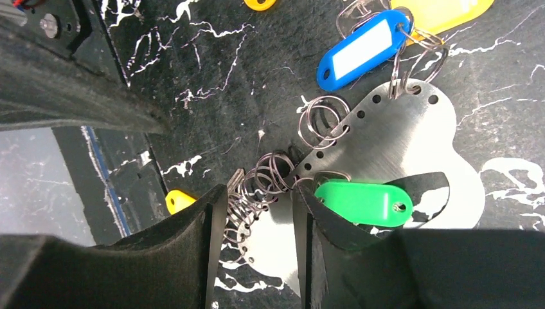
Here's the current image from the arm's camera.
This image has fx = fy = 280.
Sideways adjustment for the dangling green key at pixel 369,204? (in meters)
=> Measured left/right from the fingertips, the dangling green key at pixel 369,204 sits 0.057 m right.
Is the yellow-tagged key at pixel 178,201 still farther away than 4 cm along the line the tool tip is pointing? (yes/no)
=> No.
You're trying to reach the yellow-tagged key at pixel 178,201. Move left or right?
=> With the gripper as reference, the yellow-tagged key at pixel 178,201 sits to the left.
